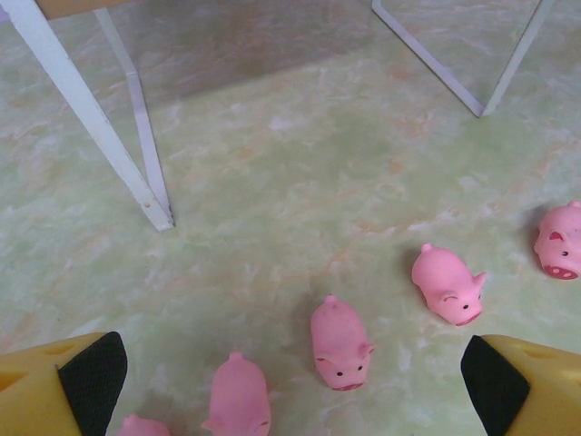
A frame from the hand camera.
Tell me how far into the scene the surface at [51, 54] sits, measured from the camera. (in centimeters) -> 14.6 cm
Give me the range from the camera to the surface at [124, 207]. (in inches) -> 10.8 in
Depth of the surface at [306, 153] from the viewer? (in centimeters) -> 29.7 cm
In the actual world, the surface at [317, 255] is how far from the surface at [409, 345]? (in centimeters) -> 8.0 cm
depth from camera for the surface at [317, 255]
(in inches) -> 9.7 in
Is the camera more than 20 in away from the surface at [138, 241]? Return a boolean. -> false
